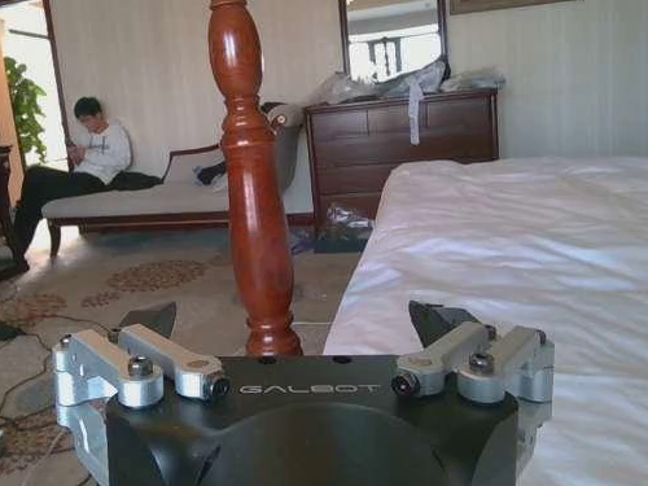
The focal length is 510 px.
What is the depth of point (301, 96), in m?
3.810
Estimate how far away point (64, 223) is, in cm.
367.4
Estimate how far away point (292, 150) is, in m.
3.585
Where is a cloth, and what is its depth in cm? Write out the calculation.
Location: (106, 158)
Edge pixels: (86, 152), (130, 152)
Size in the image = 130 − 86 = 44 px
True size ≈ 34.0 cm
Distance = focal length × true size / size in the image = 510 × 34.0 / 44 = 394.1 cm
